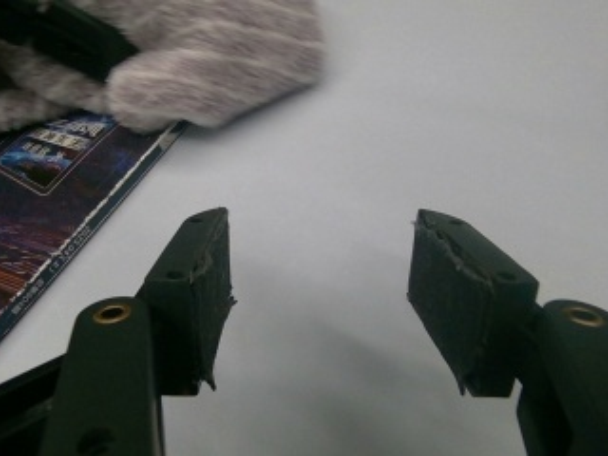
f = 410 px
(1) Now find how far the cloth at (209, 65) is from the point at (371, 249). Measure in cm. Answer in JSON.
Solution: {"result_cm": 10.5}
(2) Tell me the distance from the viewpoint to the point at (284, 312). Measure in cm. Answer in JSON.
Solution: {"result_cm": 13.2}
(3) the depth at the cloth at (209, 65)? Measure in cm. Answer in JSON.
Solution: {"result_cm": 17.7}
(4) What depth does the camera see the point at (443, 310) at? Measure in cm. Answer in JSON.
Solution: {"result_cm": 8.7}
